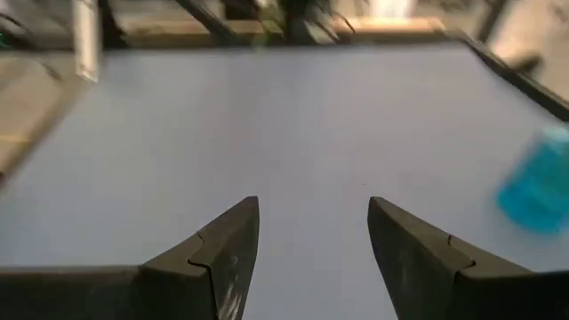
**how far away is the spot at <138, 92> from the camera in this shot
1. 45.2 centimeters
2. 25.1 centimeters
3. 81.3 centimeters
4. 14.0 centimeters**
1

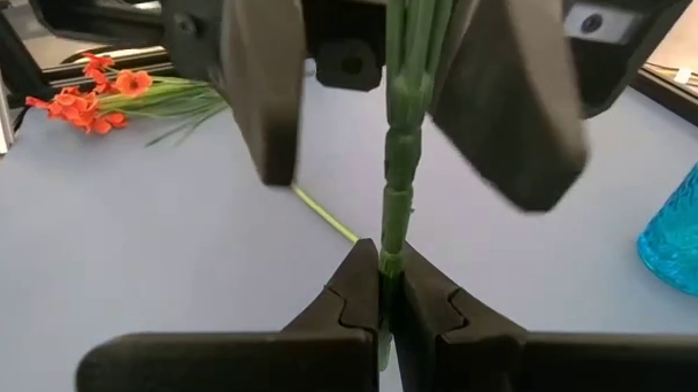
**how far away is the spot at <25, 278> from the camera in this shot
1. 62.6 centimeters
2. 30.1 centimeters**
2

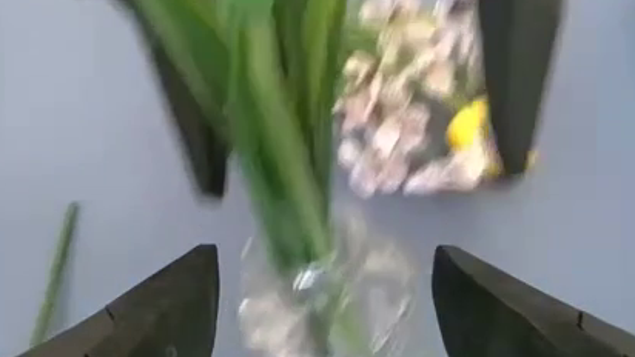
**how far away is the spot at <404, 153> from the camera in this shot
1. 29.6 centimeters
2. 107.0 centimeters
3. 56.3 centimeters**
1

